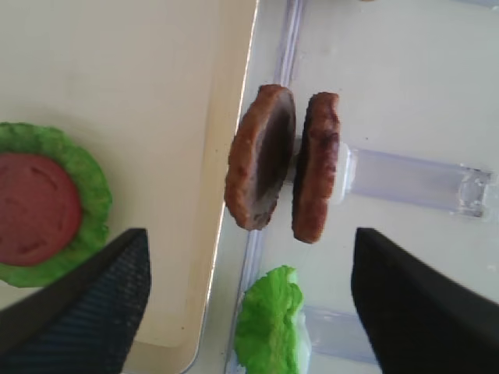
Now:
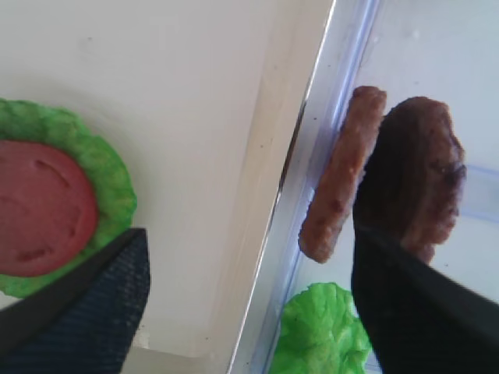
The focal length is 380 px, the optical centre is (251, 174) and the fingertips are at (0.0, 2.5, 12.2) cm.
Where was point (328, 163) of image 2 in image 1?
[234, 139]
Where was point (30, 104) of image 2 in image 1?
[28, 125]
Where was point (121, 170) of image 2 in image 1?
[98, 173]
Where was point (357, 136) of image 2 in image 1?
[253, 117]
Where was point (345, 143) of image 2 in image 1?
[244, 123]
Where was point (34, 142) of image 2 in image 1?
[30, 153]
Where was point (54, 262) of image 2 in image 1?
[46, 253]
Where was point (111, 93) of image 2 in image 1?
[92, 115]
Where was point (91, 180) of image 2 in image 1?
[75, 183]
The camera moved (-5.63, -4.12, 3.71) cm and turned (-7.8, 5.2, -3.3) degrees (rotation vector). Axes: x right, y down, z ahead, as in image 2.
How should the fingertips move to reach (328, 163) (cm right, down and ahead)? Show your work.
Match in image 1: (234, 139)
Lens distortion: small
Without the rotation = (234, 139) rotated by (7.8, -5.2, 3.3) degrees = (202, 83)
Parallax in x = 202 - 328 = -126 px
Pixels from centre = 202 - 251 = -49 px
Depth = (focal length * move right - pixels from centre * move ahead) / parallax = (380 * (-5.63) - (-49) * 3.71) / (-126) = (-2139.4 - (-181.79)) / (-126) = -1957.61 / (-126) = 15.5 cm
Right of the camera = (x - centre x) * depth / focal length = (328 - 251) * 15.5 / 380 = 3.1 cm
Down from the camera = (y - centre y) * depth / focal length = (163 - 174) * 15.5 / 380 = -0.4 cm
Offset = (right, down, depth) - fingertips = (3.1, -0.4, 15.5) - (0.0, 2.5, 12.2) = (3.1, -2.9, 3.3) cm
Would the fingertips close on that exact spot? no
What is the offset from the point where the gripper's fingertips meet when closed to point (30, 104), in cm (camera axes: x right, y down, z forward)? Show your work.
Match in image 1: (28, 125)
Lens distortion: small
Without the rotation = (28, 125) rotated by (7.8, -5.2, 3.3) degrees = (-24, 51)
Parallax in x = -24 - 30 = -54 px
Pixels from centre = -24 - 251 = -275 px
Depth = (focal length * move right - pixels from centre * move ahead) / parallax = (380 * (-5.63) - (-275) * 3.71) / (-54) = (-2139.4 - (-1020.25)) / (-54) = -1119.15 / (-54) = 20.7 cm
Right of the camera = (x - centre x) * depth / focal length = (30 - 251) * 20.7 / 380 = -12.0 cm
Down from the camera = (y - centre y) * depth / focal length = (104 - 174) * 20.7 / 380 = -3.8 cm
Offset = (right, down, depth) - fingertips = (-12.0, -3.8, 20.7) - (0.0, 2.5, 12.2) = (-12.0, -6.3, 8.5) cm
Would the fingertips close on that exact spot? no
